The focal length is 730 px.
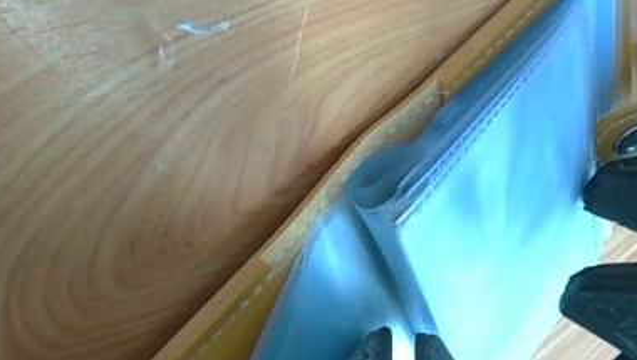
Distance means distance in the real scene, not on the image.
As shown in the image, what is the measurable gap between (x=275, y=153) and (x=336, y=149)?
13 millimetres

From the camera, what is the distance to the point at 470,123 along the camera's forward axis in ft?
0.42

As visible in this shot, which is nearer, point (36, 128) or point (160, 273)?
point (36, 128)

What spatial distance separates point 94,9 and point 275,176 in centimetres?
3.9

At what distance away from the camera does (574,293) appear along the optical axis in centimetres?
13.7

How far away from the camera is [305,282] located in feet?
0.40

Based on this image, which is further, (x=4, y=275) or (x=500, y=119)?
(x=500, y=119)

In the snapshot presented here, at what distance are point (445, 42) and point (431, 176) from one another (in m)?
0.02

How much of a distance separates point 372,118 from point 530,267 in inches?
2.43

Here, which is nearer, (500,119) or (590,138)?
(500,119)

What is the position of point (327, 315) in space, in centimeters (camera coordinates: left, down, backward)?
(-0.2, 2.4, -12.9)

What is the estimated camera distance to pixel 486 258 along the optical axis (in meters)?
0.15

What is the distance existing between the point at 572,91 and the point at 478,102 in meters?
0.03

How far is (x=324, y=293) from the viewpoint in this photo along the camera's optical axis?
127mm

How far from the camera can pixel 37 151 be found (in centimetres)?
8.9

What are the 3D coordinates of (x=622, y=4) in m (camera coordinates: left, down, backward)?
(-0.067, -0.038, -0.156)

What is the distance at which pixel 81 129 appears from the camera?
92mm

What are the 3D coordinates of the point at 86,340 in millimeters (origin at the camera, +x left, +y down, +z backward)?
(33, 23, -105)

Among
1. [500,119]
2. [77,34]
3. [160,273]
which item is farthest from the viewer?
[500,119]

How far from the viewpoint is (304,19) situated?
0.349 ft

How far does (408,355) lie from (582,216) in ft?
0.20

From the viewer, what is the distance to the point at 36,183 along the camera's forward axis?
91mm

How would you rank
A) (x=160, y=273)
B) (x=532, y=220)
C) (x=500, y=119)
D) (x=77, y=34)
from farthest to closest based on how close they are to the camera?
(x=532, y=220) → (x=500, y=119) → (x=160, y=273) → (x=77, y=34)
